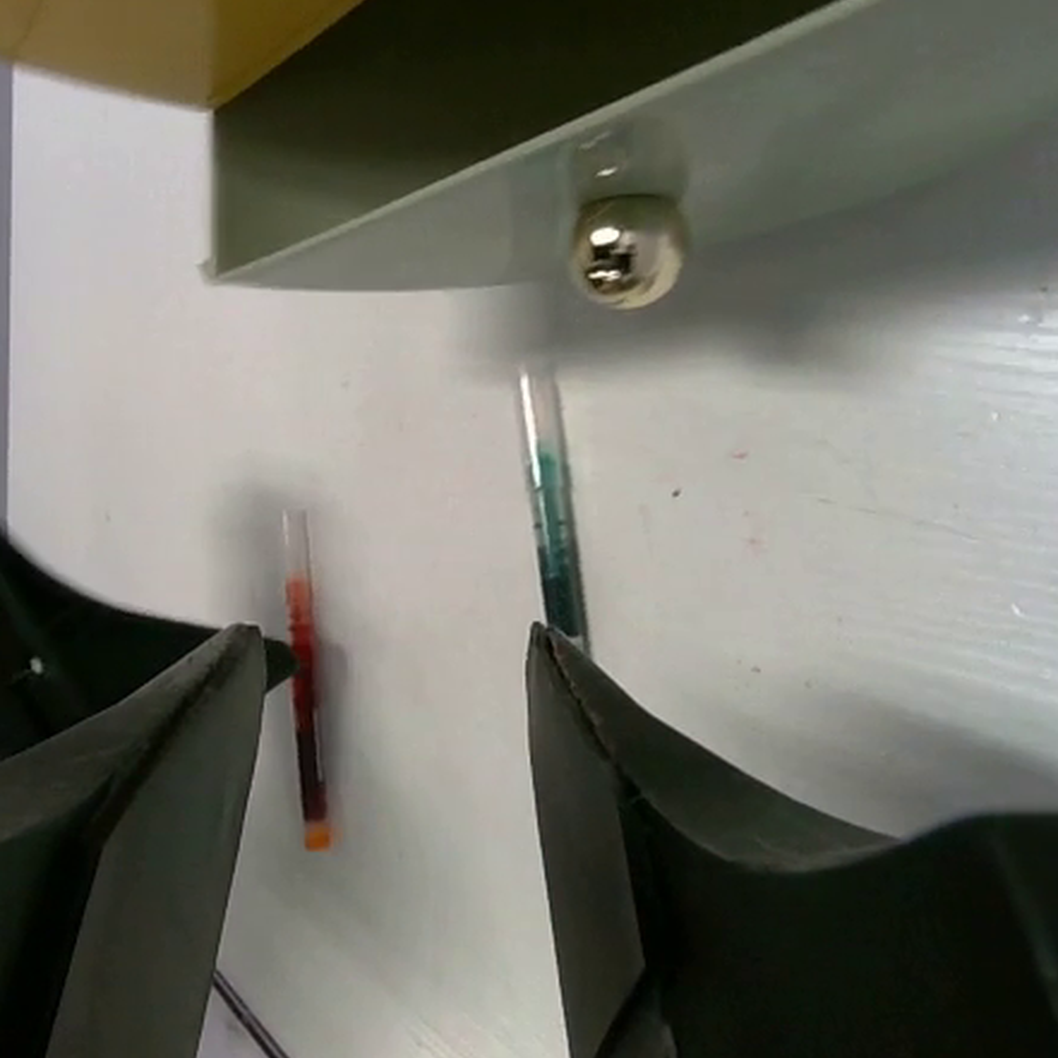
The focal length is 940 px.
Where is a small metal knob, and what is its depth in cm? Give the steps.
Position in the image: (629, 238)
Endpoints: (629, 195), (629, 308)
Span in the image = 308 − 195 = 113 px
Real span ≈ 2.1 cm
Depth = focal length × real span / span in the image = 940 × 2.1 / 113 = 17.5 cm
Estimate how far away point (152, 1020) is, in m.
0.09
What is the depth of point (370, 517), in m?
0.36
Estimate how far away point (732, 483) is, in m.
0.23
